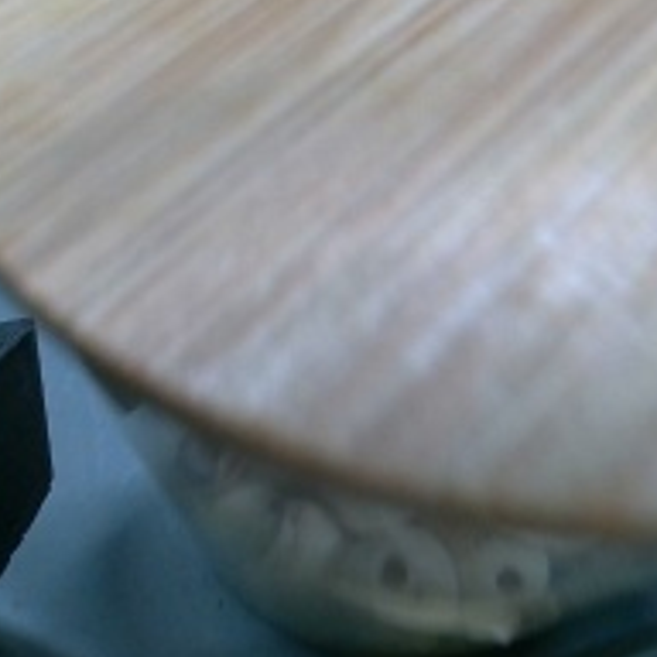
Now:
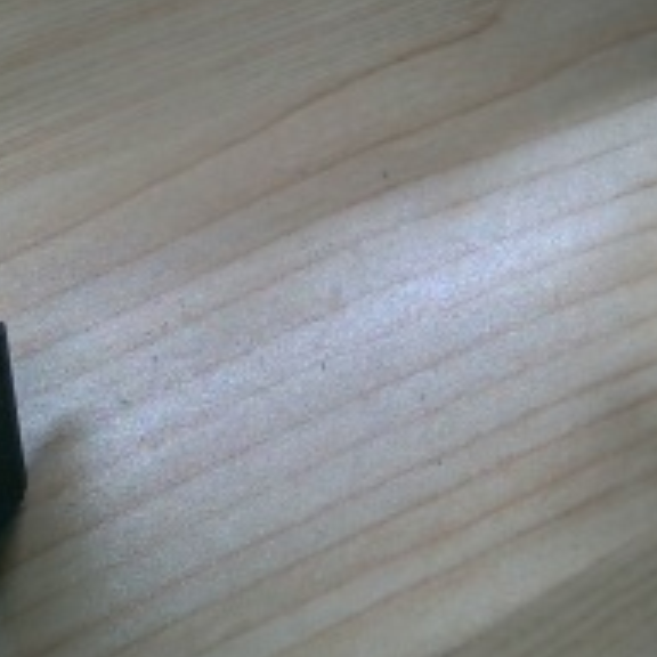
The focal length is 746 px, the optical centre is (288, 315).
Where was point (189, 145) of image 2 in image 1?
out of view
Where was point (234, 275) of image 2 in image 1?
out of view
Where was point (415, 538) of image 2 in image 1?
out of view
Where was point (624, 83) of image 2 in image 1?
out of view
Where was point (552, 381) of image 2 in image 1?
out of view
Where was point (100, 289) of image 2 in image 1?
out of view
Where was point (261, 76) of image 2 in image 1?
out of view
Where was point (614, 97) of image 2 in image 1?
out of view
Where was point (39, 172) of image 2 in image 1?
out of view
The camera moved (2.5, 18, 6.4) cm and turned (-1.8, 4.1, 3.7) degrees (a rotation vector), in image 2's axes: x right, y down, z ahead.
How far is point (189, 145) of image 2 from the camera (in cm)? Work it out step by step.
Match in image 1: out of view, so can't triangulate
Estimated depth ≈ 12.4 cm
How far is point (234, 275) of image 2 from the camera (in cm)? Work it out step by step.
Match in image 1: out of view, so can't triangulate
Estimated depth ≈ 11.3 cm
